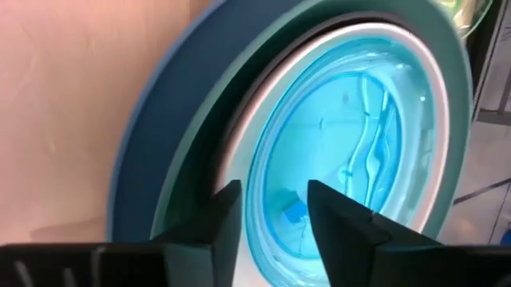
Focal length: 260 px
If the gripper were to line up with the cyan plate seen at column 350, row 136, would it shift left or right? Right.
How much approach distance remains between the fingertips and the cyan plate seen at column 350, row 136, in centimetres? 5.2 cm.
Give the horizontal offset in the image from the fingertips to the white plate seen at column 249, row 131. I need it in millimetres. 12 mm to the left.
